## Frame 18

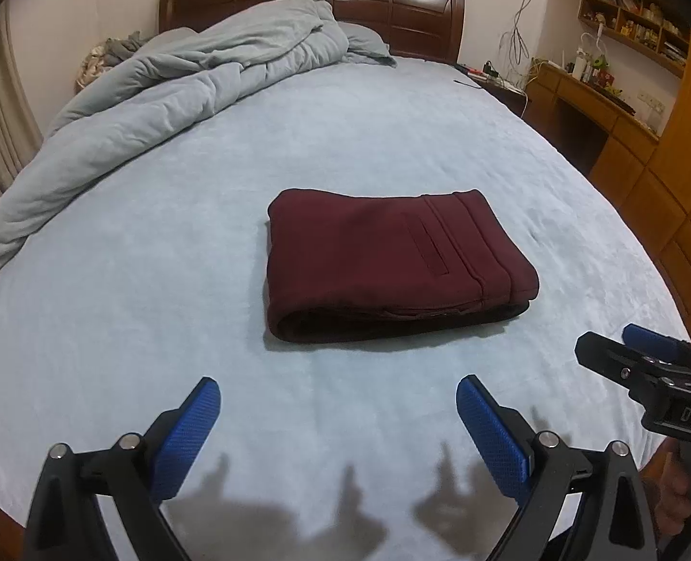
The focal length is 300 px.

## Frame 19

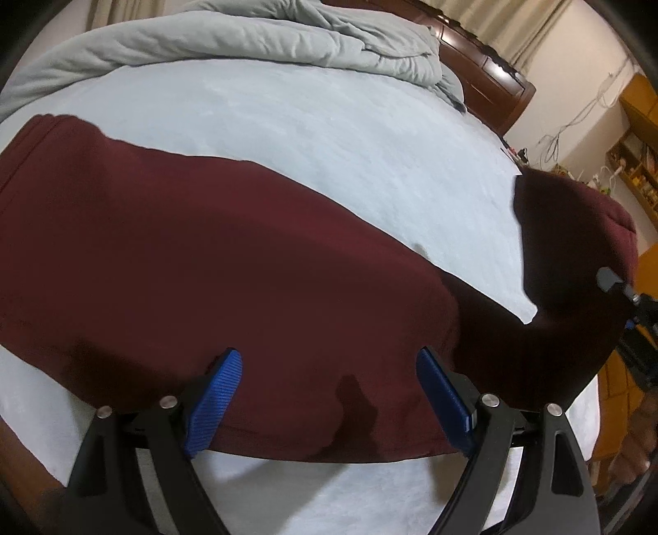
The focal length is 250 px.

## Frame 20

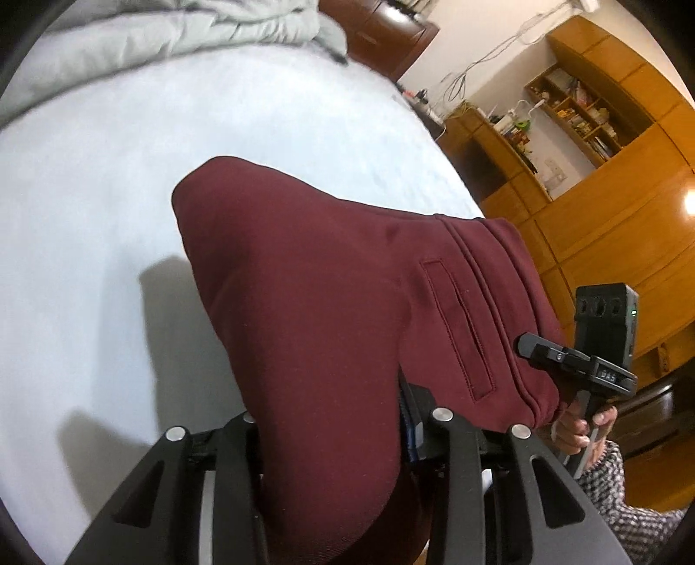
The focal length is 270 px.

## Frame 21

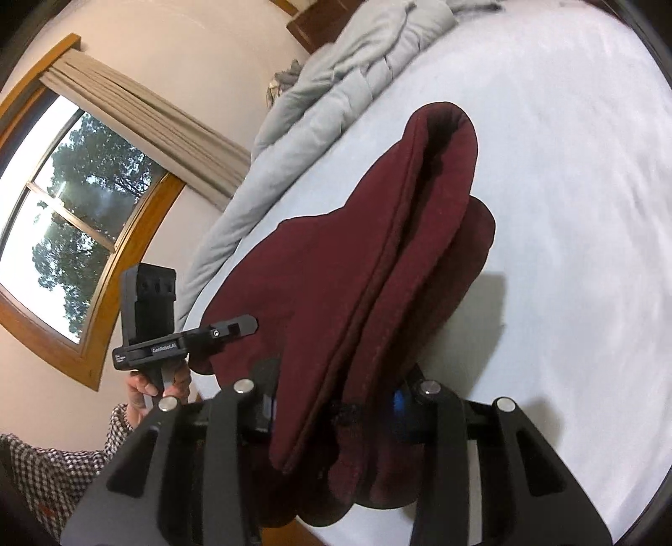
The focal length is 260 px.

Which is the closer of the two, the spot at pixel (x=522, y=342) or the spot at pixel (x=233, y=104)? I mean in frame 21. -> The spot at pixel (x=522, y=342).
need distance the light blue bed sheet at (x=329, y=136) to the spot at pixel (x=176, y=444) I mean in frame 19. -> 36.9 centimetres.
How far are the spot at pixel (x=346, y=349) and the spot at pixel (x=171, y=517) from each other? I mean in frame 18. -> 24.0 centimetres.
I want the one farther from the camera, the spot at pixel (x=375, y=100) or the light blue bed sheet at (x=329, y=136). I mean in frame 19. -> The spot at pixel (x=375, y=100).
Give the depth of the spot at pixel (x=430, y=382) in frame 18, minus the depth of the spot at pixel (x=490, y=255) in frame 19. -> -7.6 centimetres.
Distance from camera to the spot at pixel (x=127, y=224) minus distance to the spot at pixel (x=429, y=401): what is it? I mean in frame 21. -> 104.4 centimetres.
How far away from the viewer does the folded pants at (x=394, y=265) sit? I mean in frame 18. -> 28.8 centimetres.
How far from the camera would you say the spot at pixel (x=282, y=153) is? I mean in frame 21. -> 77.1 centimetres.
